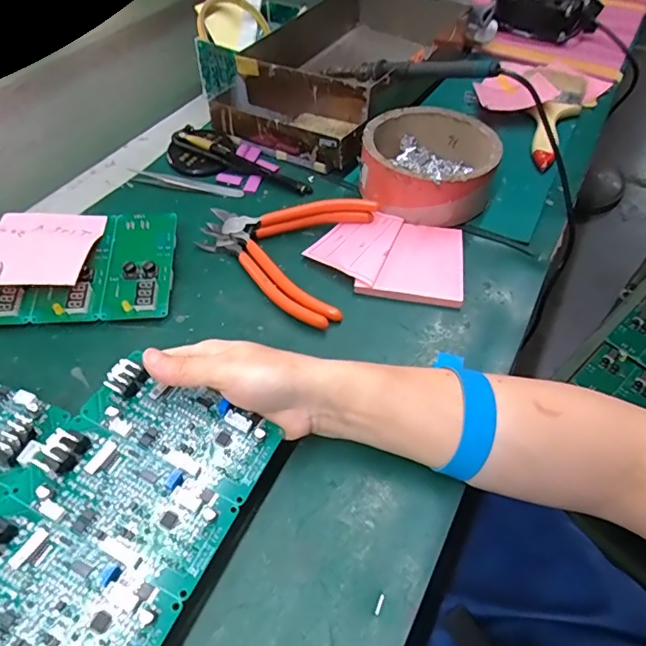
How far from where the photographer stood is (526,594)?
452 mm

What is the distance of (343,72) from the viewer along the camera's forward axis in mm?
534

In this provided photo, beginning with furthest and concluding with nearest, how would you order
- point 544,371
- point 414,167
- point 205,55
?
point 544,371, point 205,55, point 414,167

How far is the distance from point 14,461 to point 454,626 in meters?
0.388

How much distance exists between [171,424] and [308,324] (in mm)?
133

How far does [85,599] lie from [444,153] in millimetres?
468

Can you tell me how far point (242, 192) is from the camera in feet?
1.553

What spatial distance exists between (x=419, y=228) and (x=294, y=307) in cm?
14.3

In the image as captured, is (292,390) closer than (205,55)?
Yes

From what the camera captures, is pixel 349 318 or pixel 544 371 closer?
pixel 349 318

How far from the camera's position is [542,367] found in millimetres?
1288

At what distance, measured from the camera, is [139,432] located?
0.274m

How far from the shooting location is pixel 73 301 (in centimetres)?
36.7

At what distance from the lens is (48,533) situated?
24.0 cm

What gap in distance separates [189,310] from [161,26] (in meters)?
0.560

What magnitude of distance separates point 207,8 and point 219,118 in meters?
0.143

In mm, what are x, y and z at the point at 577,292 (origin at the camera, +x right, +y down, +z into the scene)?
(725, -88, 1404)

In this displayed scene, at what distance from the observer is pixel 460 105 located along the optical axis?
1.914ft

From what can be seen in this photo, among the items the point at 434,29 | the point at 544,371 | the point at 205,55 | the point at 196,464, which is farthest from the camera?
the point at 544,371

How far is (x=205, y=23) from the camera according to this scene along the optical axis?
54.3 cm

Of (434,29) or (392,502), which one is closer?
(392,502)

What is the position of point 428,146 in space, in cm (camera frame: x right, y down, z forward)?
(10.7, -18.0, 50.3)

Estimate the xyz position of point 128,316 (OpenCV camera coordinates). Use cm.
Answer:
(-14.8, -0.5, 37.5)
